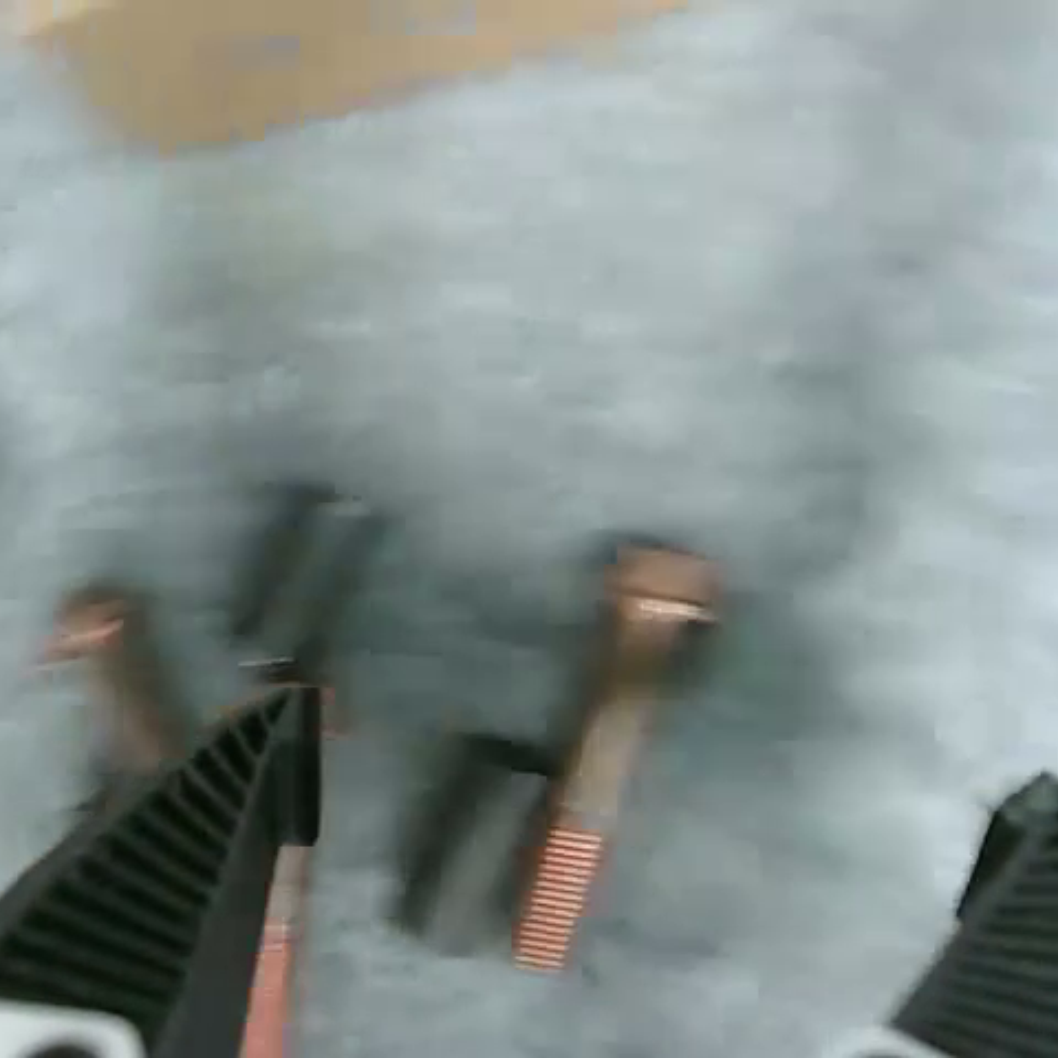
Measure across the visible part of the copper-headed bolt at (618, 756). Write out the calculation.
Physical size ≈ 7.2 cm
Edges: (563, 965), (672, 552)
Size in pixels = √((672 - 563)² + (965 - 552)²) = 427 px
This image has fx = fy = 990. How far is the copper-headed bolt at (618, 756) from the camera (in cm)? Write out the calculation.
Depth = focal length × physical size / size in pixels = 990 × 7.2 / 427 = 16.7 cm
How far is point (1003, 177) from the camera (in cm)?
15.3
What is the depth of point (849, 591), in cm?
15.6
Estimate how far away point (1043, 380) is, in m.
0.148
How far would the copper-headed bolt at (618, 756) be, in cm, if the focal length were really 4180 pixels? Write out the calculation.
Depth = focal length × physical size / size in pixels = 4180 × 7.2 / 427 = 70.5 cm
